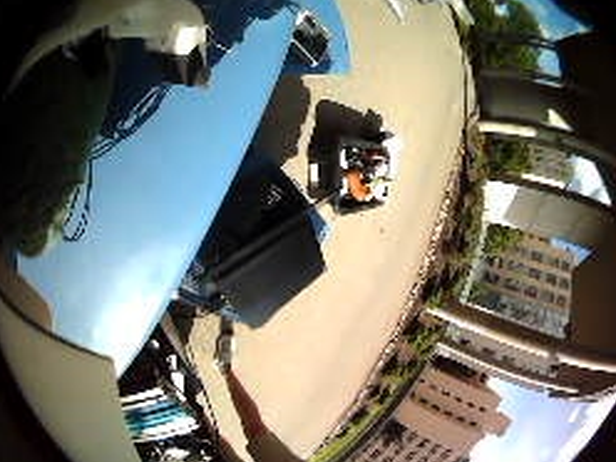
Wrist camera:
<question>Say the depth of point (378, 224). Give it in m. Digits only.</question>
<answer>1.90</answer>
<question>Camera distance of point (356, 271), in m? Digits only.</question>
<answer>1.85</answer>
<question>need distance point (435, 95) to point (281, 361)
Give it in m. Digits only.</question>
<answer>4.26</answer>
<question>How much distance separates the camera from point (435, 95), in m? Digits only.</question>
<answer>2.24</answer>
<question>From the camera, how far is point (363, 68), in m? Digits only.</question>
<answer>1.19</answer>
<question>Does the gap between the lens and point (281, 361) exceed 0.8 m?</question>
<answer>Yep.</answer>
<question>Give an estimate of the distance between point (363, 68) and point (403, 105). Give it in m. Digits only.</question>
<answer>0.79</answer>
